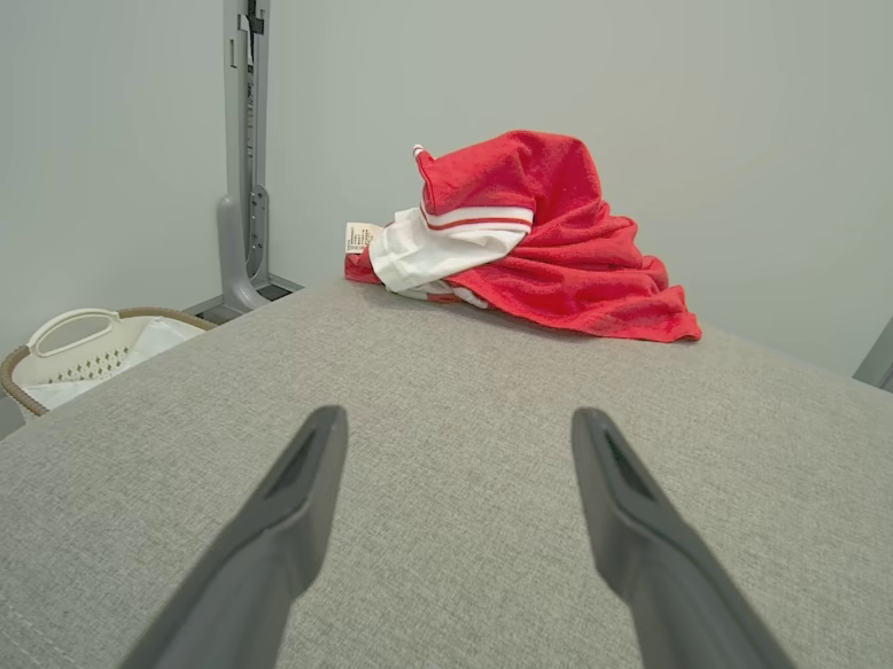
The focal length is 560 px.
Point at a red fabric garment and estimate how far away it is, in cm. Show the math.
Location: (576, 282)
Opposite edges: (550, 326), (569, 136)
Apparent size = √((569 − 550)² + (326 − 136)²) = 191 px
Physical size ≈ 14.0 cm
Distance from the camera = focal length × physical size / apparent size = 560 × 14.0 / 191 = 41.0 cm
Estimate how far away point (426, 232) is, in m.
0.389
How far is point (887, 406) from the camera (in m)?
0.412
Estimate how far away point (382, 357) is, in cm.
34.7
